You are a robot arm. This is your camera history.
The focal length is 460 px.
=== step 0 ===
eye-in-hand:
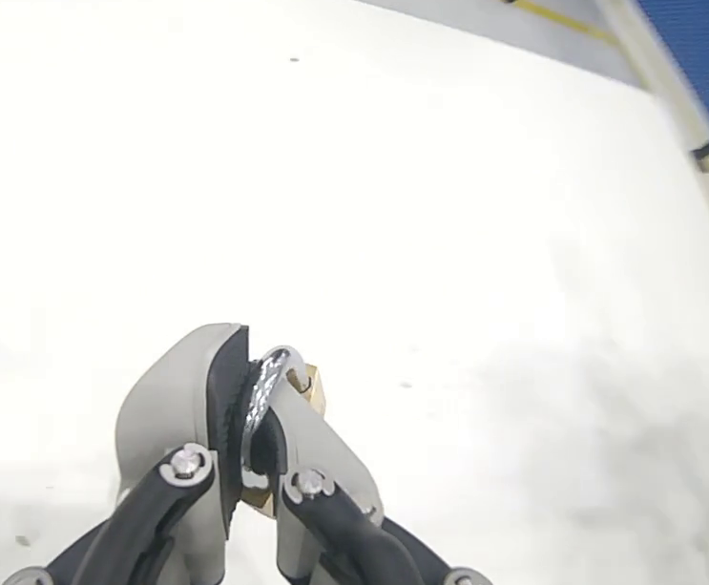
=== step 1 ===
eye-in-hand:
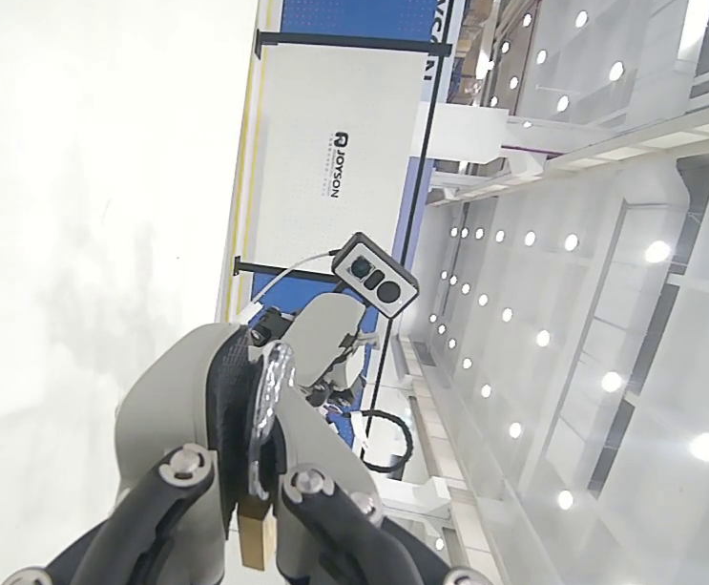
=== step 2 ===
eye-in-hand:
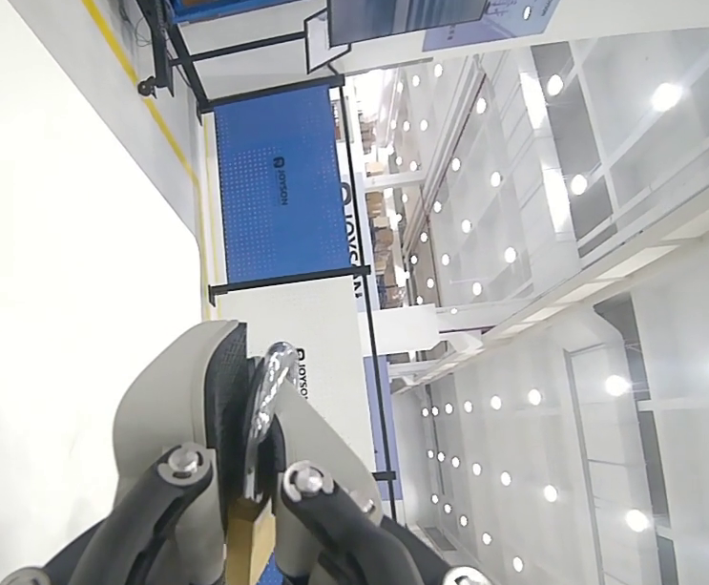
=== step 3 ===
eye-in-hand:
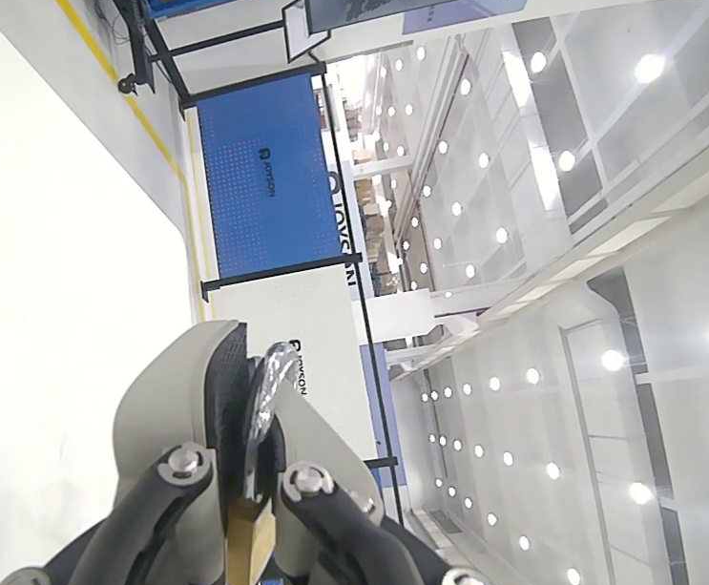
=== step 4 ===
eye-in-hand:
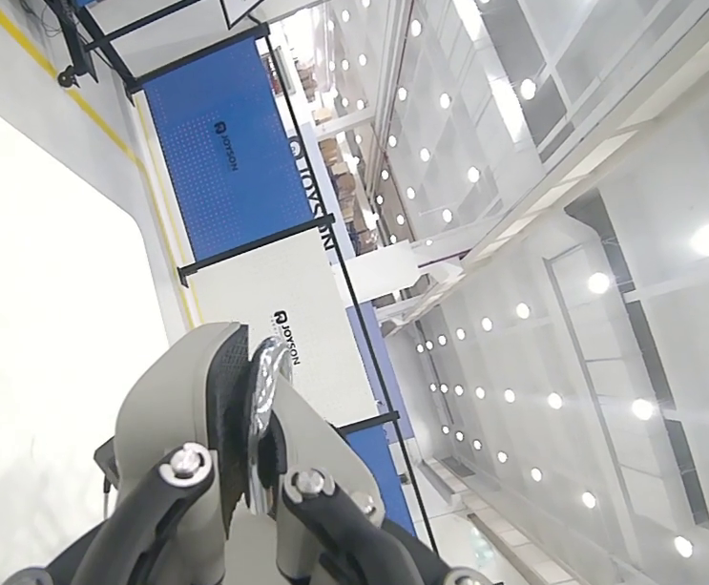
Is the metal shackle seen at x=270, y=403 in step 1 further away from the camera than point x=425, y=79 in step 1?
Nope.
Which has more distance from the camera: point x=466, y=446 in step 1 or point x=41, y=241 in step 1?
Point x=466, y=446 in step 1.
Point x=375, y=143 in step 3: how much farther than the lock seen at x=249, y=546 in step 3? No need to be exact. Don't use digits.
Six hundred thirty-two centimetres.
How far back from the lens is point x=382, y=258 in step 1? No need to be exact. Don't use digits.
Thirty-six centimetres.
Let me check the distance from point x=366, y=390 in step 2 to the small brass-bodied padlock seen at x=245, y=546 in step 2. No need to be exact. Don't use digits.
Two hundred ninety-four centimetres.
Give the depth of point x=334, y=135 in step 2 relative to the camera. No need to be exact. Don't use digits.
Three hundred fifty centimetres.
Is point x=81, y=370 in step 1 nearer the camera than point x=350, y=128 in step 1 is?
Yep.
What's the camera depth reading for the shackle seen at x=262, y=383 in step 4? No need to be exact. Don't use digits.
Twelve centimetres.
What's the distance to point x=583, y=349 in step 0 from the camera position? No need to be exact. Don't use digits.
Thirty-eight centimetres.
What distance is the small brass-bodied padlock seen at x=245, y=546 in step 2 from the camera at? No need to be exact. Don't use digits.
Eleven centimetres.
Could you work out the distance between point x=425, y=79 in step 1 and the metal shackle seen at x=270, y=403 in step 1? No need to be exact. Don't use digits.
Three hundred nineteen centimetres.
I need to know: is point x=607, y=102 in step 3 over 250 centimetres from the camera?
Yep.
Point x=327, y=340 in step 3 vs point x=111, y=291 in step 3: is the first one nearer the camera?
Nope.
